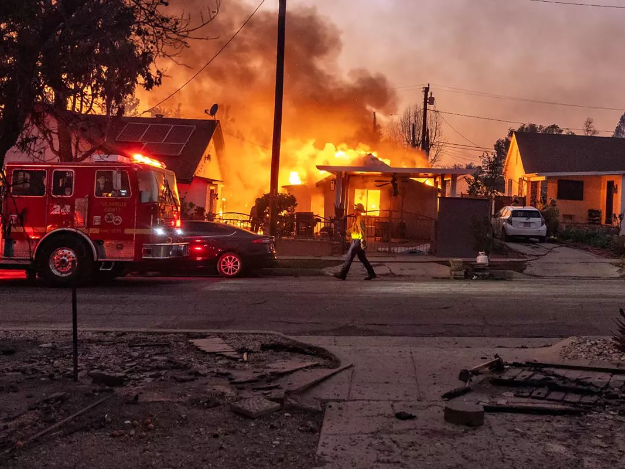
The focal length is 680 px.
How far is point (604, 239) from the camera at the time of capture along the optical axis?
23.5 meters

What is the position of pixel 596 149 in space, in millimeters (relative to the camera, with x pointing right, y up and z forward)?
(14156, 4227, 34173)

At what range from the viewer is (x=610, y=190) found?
103ft

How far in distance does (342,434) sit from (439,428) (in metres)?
0.72

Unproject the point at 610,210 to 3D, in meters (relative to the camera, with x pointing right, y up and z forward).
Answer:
(13.60, 1.11, 31.30)

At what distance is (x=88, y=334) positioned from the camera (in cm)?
838

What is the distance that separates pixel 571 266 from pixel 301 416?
47.4 feet

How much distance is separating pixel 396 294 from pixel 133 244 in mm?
5233

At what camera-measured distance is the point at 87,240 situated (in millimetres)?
13390

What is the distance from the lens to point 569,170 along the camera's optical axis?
1245 inches

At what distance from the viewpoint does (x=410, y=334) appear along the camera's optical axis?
8882mm

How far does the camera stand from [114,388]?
598cm

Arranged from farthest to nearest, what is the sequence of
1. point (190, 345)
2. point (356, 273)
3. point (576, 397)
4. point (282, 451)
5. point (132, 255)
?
point (356, 273) > point (132, 255) > point (190, 345) > point (576, 397) > point (282, 451)

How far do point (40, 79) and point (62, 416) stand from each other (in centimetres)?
257

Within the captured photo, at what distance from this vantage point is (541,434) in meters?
4.93

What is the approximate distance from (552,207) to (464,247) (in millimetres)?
8825

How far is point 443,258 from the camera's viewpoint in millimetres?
19662

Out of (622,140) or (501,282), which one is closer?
(501,282)

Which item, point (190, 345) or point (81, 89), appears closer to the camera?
point (81, 89)

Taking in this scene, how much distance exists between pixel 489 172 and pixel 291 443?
32400mm

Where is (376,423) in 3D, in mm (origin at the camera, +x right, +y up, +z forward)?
(491, -1454, 5257)

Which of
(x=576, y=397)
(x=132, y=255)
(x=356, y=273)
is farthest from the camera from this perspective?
(x=356, y=273)

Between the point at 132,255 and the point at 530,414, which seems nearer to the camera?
the point at 530,414
